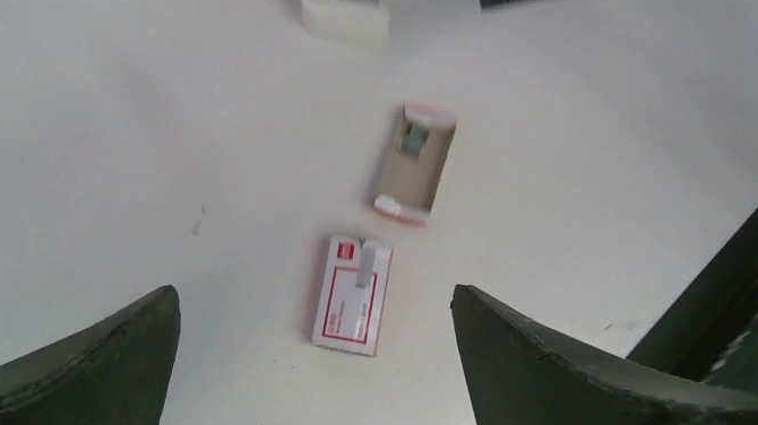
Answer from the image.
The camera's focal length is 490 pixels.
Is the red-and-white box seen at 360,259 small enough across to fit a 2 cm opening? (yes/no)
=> no
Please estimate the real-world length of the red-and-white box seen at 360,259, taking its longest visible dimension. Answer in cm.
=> 6.5 cm
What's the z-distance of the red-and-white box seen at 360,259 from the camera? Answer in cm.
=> 29.3 cm
